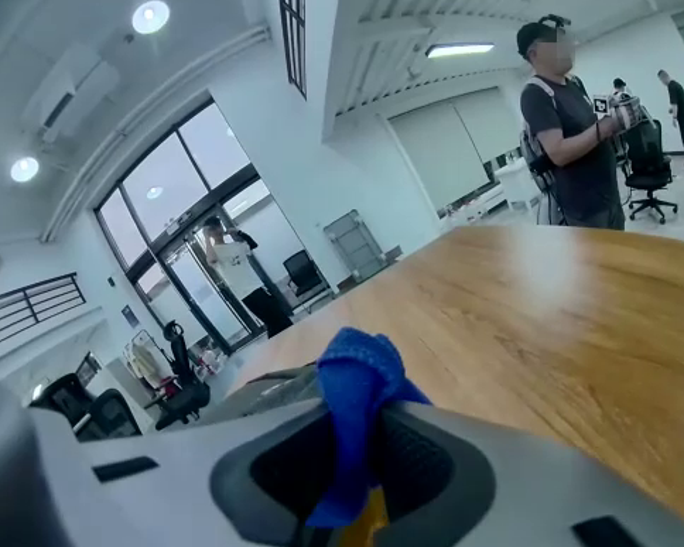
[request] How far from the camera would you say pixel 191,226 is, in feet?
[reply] 12.0
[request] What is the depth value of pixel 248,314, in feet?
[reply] 13.2
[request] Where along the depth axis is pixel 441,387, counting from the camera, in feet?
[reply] 0.8
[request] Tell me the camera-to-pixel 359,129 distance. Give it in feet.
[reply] 11.2
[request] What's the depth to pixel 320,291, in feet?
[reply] 13.3
